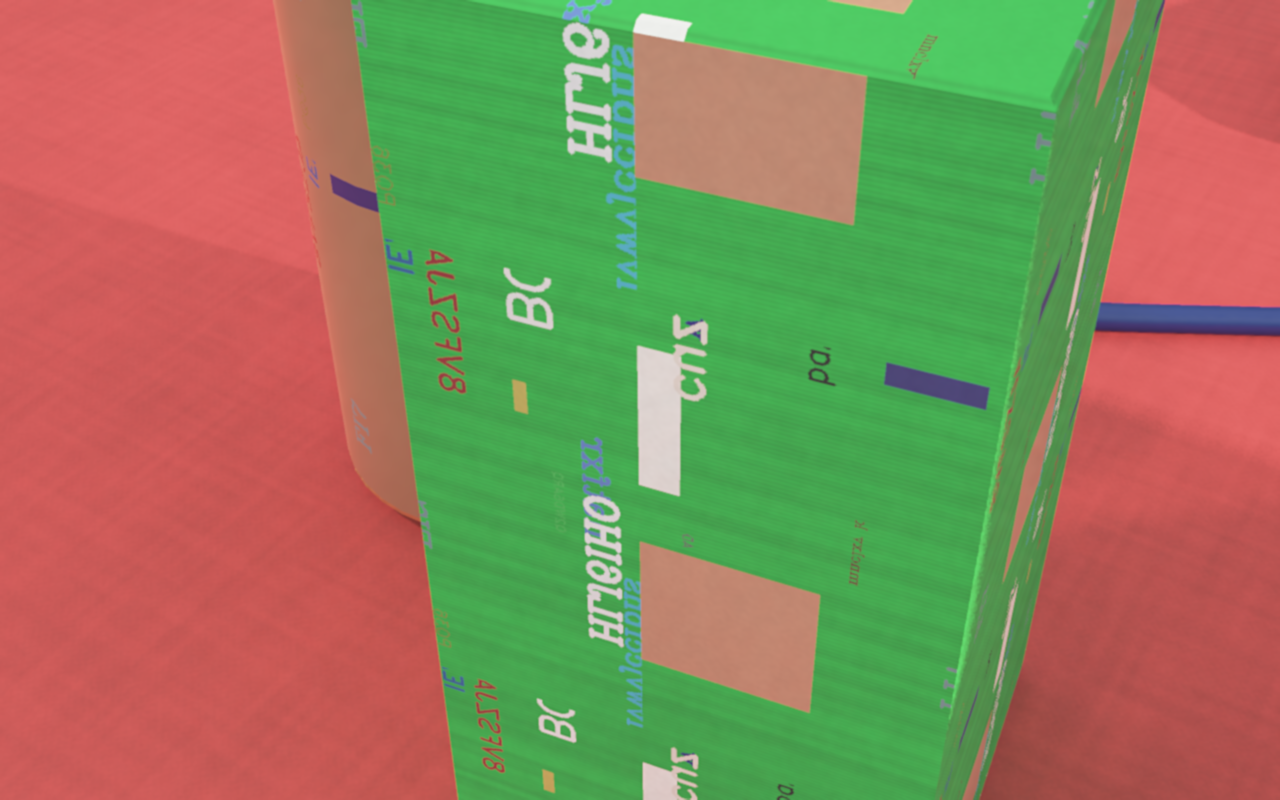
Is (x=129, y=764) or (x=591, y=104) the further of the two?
(x=129, y=764)

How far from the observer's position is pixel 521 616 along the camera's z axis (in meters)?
0.189

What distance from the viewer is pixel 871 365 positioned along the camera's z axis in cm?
14.5

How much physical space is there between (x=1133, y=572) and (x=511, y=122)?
200 mm

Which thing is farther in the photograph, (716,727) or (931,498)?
(716,727)

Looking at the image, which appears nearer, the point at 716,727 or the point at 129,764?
the point at 716,727

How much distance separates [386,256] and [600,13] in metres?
0.039

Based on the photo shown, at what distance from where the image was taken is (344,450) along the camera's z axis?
334 mm

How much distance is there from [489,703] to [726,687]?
1.42 inches

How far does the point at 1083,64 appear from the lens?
0.133 meters

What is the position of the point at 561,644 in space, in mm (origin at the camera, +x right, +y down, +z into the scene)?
(-9, 29, 189)

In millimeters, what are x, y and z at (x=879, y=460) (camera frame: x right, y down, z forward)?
(23, 6, 152)

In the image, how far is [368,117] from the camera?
0.152 metres

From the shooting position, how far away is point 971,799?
9.60 inches

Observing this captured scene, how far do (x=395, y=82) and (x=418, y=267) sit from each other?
2.1 cm

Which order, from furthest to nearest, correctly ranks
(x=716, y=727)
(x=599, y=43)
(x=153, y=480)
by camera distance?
(x=153, y=480)
(x=716, y=727)
(x=599, y=43)

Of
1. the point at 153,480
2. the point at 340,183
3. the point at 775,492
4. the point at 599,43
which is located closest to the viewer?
the point at 599,43

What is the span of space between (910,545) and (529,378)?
4.2 centimetres

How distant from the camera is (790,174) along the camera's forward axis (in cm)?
13.6

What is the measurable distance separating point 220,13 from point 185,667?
0.266 metres

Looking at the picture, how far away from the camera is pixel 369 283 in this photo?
0.278 metres

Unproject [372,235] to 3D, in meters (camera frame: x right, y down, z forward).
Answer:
(-0.045, -0.028, 0.270)

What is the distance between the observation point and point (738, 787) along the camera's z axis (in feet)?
0.630
